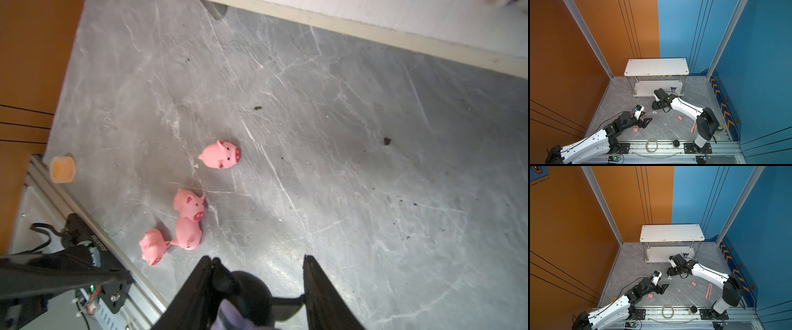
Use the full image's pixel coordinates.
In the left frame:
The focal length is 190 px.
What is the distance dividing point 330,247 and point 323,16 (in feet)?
0.67

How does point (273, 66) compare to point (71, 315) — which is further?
point (71, 315)

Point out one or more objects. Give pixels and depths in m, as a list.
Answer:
- lone pig (221,155): 0.221 m

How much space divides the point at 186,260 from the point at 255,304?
22.2 centimetres

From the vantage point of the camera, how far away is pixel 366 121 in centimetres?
18.8

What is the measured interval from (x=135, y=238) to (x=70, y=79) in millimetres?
354

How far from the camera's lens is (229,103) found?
0.25m

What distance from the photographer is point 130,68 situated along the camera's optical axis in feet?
1.06

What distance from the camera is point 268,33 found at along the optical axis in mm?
230

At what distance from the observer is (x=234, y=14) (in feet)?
0.81

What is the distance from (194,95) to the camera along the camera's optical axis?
0.27m

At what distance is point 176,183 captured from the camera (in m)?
0.28

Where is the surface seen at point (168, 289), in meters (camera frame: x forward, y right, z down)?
(0.281, -0.135, 0.185)

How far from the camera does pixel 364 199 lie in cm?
18.8

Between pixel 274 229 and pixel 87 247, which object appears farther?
pixel 87 247

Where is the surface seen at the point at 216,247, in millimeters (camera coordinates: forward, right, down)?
(252, -57, 112)

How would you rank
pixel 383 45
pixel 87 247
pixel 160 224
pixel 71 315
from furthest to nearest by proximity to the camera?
pixel 71 315 → pixel 87 247 → pixel 160 224 → pixel 383 45

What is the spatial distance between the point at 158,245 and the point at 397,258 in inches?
11.37
